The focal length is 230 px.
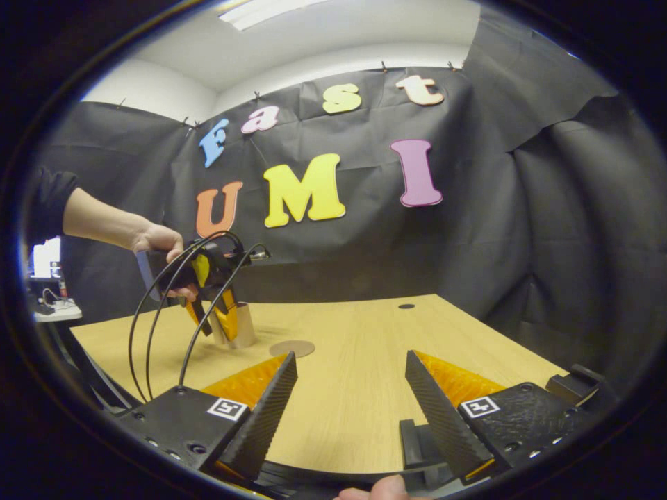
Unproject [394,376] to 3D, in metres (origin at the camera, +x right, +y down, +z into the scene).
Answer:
(0.079, 0.197, 0.251)

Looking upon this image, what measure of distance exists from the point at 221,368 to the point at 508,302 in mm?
887

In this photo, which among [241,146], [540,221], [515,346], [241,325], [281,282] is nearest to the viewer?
[515,346]

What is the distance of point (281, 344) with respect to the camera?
0.413 m

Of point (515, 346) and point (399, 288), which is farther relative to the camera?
point (399, 288)

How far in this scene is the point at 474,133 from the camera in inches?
25.95

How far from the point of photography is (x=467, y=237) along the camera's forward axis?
2.252ft

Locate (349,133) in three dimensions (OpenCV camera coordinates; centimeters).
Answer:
(5.8, -58.6, 86.6)

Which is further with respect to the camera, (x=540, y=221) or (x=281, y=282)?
(x=281, y=282)

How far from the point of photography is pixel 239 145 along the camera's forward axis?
1.045 m

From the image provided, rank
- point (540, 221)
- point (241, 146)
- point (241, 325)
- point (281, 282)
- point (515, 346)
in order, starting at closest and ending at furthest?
point (515, 346)
point (241, 325)
point (540, 221)
point (281, 282)
point (241, 146)

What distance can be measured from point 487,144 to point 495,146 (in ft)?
0.113

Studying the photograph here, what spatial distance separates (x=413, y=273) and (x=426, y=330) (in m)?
0.382

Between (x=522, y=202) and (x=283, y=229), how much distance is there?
94.8 cm

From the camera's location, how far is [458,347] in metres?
0.298

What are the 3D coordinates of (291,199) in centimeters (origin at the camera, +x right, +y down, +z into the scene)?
(-17.7, -23.7, 89.9)

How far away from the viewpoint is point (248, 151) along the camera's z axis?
1.014 metres

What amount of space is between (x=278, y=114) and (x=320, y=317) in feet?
3.850

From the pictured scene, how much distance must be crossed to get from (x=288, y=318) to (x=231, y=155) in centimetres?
102.8

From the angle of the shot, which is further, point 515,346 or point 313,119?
point 313,119

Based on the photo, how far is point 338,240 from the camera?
0.827m

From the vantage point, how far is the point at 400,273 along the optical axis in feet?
2.537

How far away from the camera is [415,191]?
2.397ft
